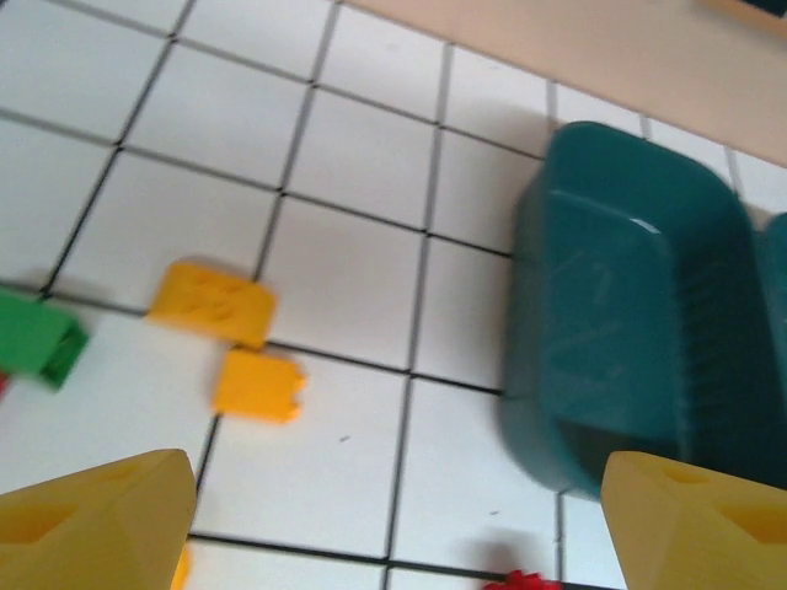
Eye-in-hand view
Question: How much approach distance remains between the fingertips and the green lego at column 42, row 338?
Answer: Approx. 0.112 metres.

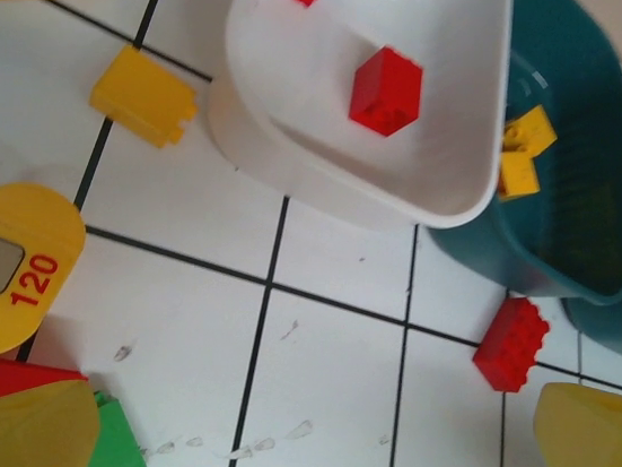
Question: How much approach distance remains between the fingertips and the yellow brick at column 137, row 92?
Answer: Approx. 0.147 metres.

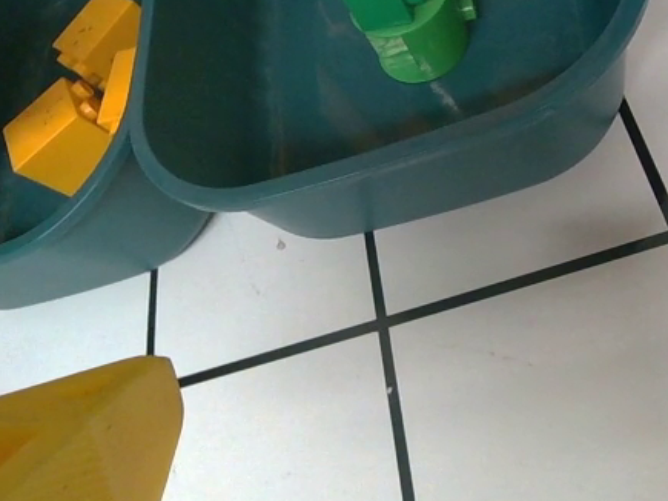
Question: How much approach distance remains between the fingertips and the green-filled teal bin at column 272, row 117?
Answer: Approx. 0.169 metres.

